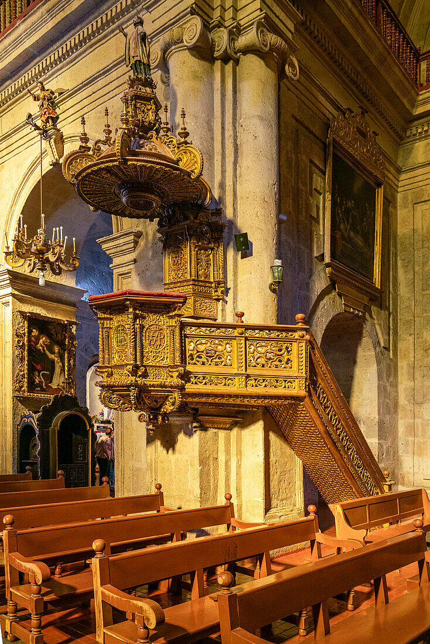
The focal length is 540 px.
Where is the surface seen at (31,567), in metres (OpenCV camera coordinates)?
(-1.15, 1.54, 3.41)

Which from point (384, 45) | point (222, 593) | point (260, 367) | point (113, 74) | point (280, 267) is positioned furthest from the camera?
point (384, 45)

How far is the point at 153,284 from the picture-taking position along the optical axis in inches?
284

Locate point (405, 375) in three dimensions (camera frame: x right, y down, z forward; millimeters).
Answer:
(4042, 1140, 11555)

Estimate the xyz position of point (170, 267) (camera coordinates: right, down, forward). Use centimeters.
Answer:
(-55, -69, 682)

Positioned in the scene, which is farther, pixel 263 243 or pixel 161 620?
pixel 263 243

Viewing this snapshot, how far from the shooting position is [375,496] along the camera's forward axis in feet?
18.2

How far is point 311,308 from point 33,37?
6671mm

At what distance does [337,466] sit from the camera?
6.23 metres

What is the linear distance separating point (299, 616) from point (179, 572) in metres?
1.17

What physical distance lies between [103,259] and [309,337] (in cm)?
990

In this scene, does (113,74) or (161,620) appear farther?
(113,74)

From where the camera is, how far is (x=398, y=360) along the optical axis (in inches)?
460

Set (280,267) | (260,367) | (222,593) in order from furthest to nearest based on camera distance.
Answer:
(280,267) → (260,367) → (222,593)

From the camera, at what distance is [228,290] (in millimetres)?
6754

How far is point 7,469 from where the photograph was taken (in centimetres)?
980

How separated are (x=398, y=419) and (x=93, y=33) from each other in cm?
926

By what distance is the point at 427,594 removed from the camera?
12.0 feet

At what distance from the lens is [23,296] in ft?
34.0

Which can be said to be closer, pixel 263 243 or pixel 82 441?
pixel 263 243

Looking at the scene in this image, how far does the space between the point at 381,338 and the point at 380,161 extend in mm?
3511

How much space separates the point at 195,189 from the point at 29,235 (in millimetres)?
5291

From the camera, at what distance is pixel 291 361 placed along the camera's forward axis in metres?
5.71
